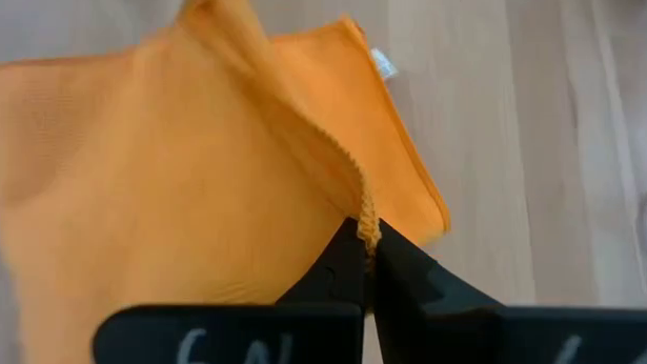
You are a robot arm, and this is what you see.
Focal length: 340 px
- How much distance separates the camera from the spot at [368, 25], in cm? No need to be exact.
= 23
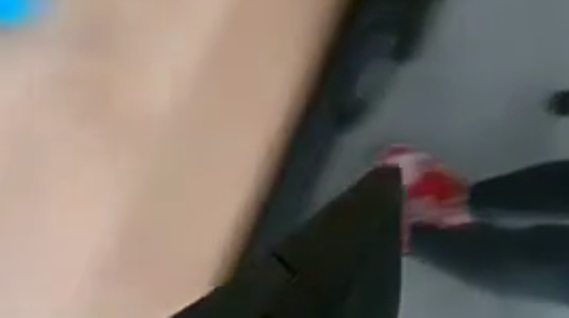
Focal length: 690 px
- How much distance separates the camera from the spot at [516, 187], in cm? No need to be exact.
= 115
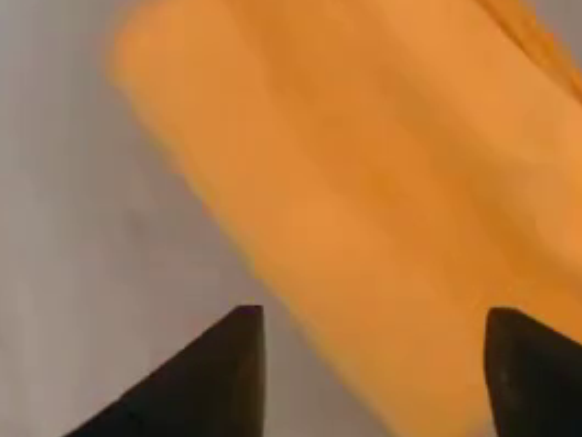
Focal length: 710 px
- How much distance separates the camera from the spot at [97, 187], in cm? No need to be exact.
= 23
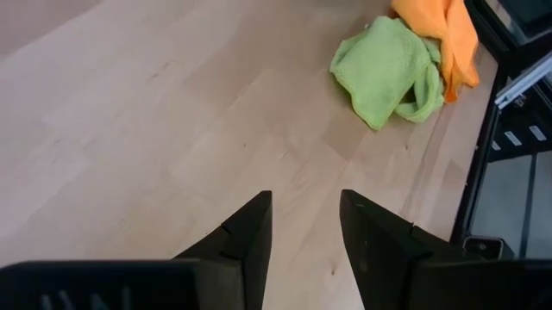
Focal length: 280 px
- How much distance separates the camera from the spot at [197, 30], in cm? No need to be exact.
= 28
